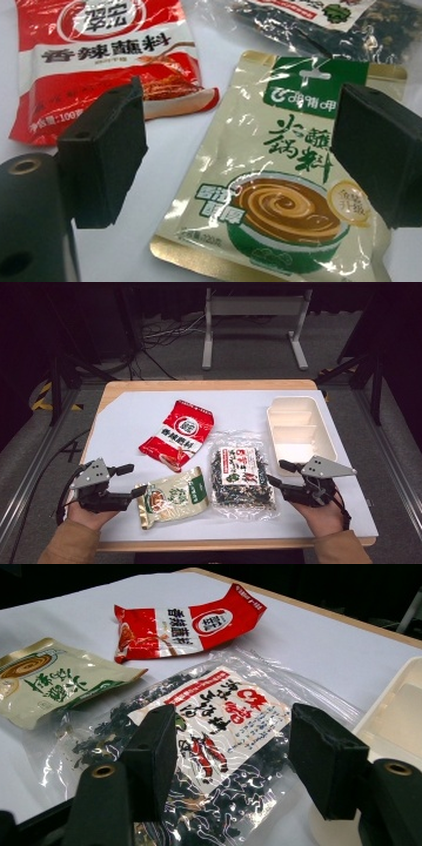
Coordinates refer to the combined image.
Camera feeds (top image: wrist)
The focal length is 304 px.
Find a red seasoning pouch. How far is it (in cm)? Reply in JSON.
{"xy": [103, 39], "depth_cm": 28.6}
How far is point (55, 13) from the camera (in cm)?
29.9
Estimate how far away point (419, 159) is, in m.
0.07
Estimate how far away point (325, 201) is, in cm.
17.6
